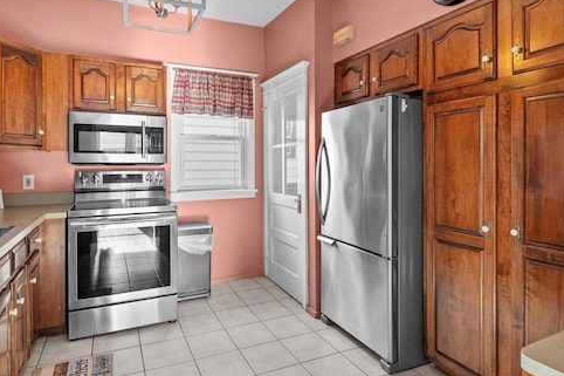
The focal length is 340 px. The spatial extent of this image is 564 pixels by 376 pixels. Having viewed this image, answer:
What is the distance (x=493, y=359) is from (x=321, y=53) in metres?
2.44

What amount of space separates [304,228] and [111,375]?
6.00 feet

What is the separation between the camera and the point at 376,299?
237 cm

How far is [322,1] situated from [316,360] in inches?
114

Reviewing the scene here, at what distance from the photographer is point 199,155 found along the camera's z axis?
353 cm

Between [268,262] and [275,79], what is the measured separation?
6.57ft

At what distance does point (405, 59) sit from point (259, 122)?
1.81 meters

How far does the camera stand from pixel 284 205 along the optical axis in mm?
3478

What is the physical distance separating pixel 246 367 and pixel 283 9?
126 inches

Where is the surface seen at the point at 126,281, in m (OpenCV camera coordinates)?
(-1.23, 0.74, 2.62)

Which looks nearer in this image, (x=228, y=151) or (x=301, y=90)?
(x=301, y=90)

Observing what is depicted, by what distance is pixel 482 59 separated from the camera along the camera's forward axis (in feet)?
6.34

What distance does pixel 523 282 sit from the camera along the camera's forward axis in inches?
72.8

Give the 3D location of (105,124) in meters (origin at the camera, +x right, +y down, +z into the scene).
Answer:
(-1.55, -0.56, 2.81)

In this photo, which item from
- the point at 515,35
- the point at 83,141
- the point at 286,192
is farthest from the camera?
the point at 286,192

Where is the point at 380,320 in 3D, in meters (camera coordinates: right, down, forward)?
(0.63, 0.85, 2.33)

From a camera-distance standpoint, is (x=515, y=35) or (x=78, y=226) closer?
(x=515, y=35)

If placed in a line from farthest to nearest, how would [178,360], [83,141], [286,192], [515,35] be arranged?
[286,192], [83,141], [178,360], [515,35]

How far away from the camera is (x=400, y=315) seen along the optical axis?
2289 mm

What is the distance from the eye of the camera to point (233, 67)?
3.65m

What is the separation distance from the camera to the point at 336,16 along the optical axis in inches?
118

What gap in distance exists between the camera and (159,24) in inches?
128
